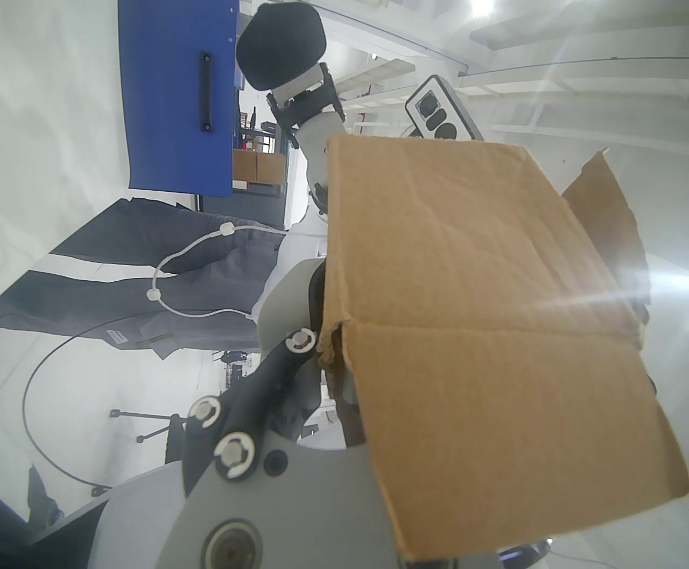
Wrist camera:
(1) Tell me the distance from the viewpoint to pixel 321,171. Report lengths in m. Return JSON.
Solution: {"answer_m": 0.206}
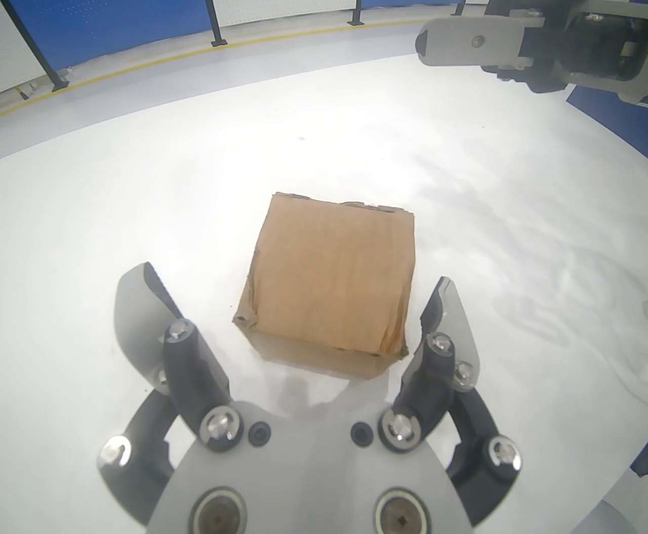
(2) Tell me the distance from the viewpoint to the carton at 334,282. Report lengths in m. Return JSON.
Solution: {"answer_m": 0.107}
